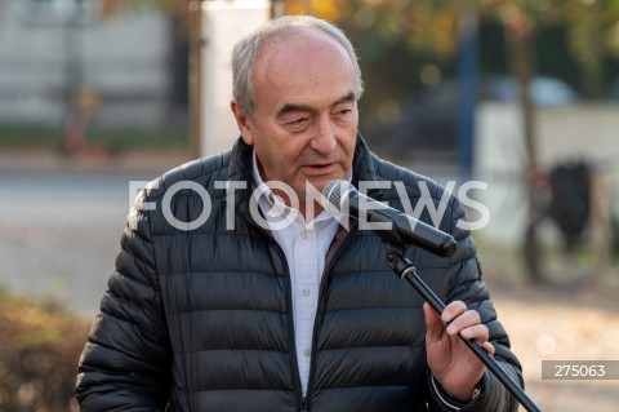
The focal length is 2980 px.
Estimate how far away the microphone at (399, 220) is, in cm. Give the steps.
Opposite edges: (323, 189), (452, 255)
Actual span across the view ≈ 31.6 cm
Span in the image = √((452 - 323)² + (255 - 189)²) = 145 px
Depth = focal length × actual span / span in the image = 2980 × 31.6 / 145 = 649.4 cm
